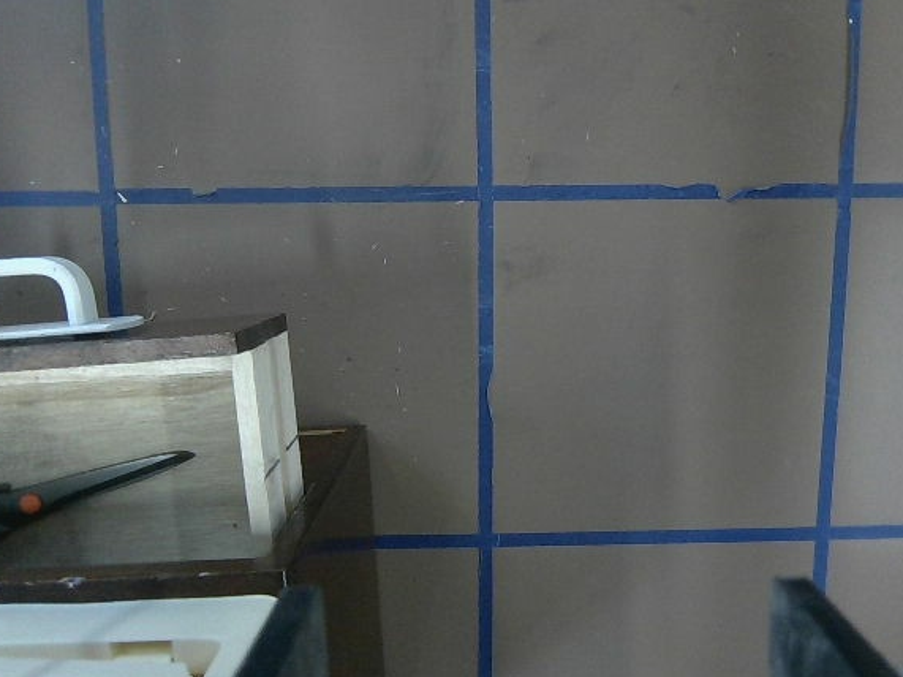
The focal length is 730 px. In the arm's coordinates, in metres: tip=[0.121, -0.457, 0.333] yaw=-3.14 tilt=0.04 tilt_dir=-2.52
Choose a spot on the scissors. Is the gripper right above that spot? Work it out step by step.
Scissors: pixel (7, 510)
Where the gripper would land: (493, 377)
Gap right in the picture ≈ -0.243 m
Gap up in the picture ≈ -0.040 m
Picture right, in the arm's axes = (cos(yaw), sin(yaw)) = (cos(-3.14), sin(-3.14)) = (-1.000, -0.002)
Picture up, in the arm's axes = (-sin(yaw), cos(yaw)) = (0.002, -1.000)
Move = gap right · picture right + gap up · picture up = -0.243 · (-1.000, -0.002) + (-0.040) · (0.002, -1.000) = (0.243, 0.040) m
Target = tip + move = (0.121, -0.457) + (0.243, 0.040) = (0.364, -0.417) m
Distance to move = √(0.243² + 0.040²) = 0.246 m
Lined up (within 0.02 m)? 0.246 ≥ 0.02, so no
